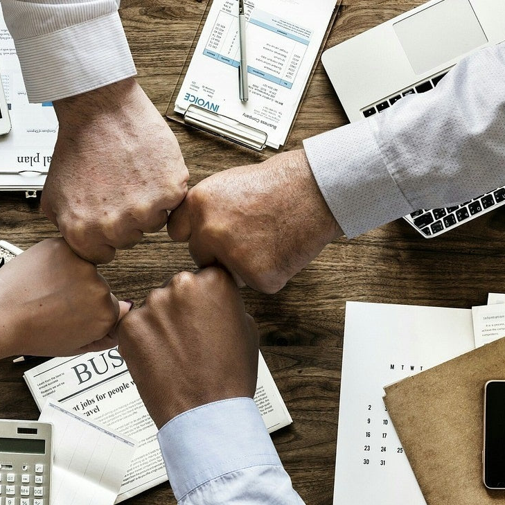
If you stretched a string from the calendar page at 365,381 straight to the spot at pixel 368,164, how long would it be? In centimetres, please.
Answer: 31 cm
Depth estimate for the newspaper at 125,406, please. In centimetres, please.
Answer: 121 cm
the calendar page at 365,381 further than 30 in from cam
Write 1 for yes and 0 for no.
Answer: 1
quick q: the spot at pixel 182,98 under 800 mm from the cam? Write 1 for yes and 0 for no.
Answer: 0
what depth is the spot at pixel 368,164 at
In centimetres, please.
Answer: 102 cm
